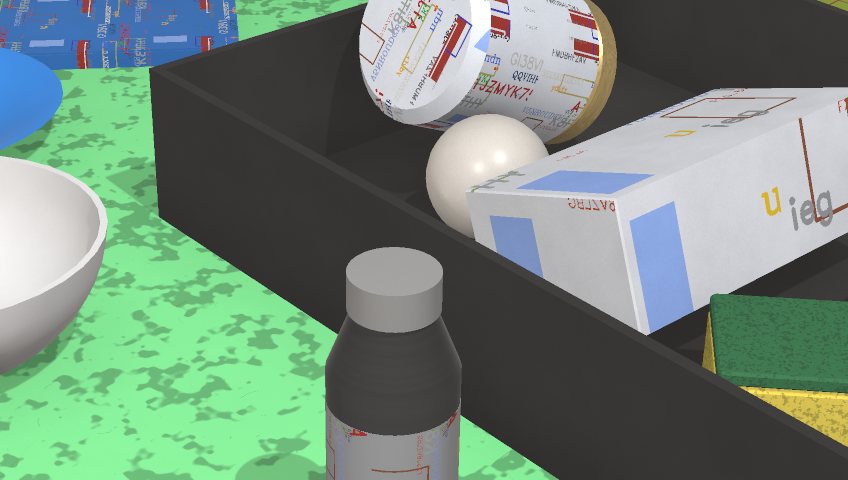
> Please estimate how far the box at x=677, y=202 lies from the jar at x=489, y=62. (Unit: centimetres)
13.2 cm
> Out of the jar at x=489, y=62 and the bottle at x=393, y=374, which one is the farther away?
The jar
> Can you tell how much farther the camera is from point x=285, y=114 than from point x=457, y=342 in centimetres?
16.9 cm
> Distance from point x=538, y=219 to the bottle at x=393, y=374 in centimetres?
16.6 cm
> Give me the depth of the box at x=677, y=202. (Unit: centimetres)
65.8 cm
> distance camera point x=538, y=219
(Unit: centimetres)
67.3 cm
